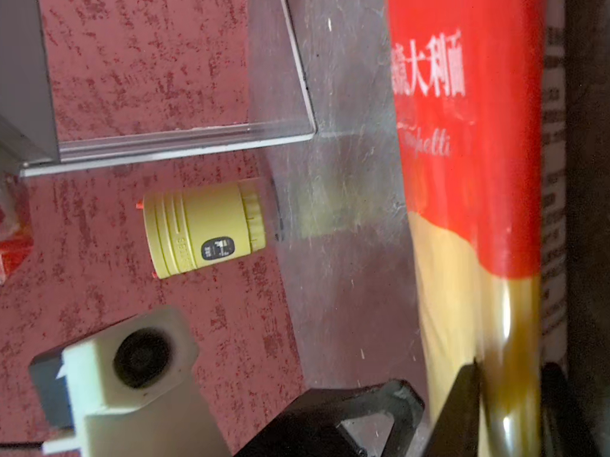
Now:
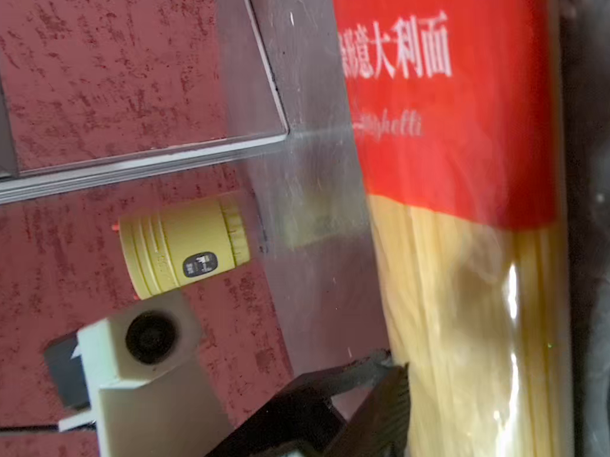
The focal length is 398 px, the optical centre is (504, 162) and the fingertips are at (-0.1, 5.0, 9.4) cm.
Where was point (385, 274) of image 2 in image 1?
[421, 296]
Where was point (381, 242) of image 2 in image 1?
[417, 260]
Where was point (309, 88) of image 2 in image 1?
[341, 94]
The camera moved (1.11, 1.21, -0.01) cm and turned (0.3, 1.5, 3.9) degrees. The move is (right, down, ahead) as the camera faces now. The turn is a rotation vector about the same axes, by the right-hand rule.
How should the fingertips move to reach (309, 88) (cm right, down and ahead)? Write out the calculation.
Same point in image 1: (341, 94)
Lens distortion: small
Corrected for the turn = (341, 94) rotated by (-0.3, -1.5, -3.9) degrees = (325, 107)
Disparity in y = 107 - 88 = 19 px
Pixels from centre = 107 - 162 = -55 px
Depth = (focal length * move down - pixels from centre * move ahead) / disparity = (398 * 1.21 - (-55) * (-0.01)) / 19 = (481.58 - 0.55) / 19 = 481.03 / 19 = 25.3 cm
Right of the camera: about -12.4 cm
Down from the camera: about -4.4 cm
Offset = (right, down, depth) - fingertips = (-12.4, -4.4, 25.3) - (-0.1, 5.0, 9.4) = (-12.3, -9.4, 15.9) cm
Between the fingers? no
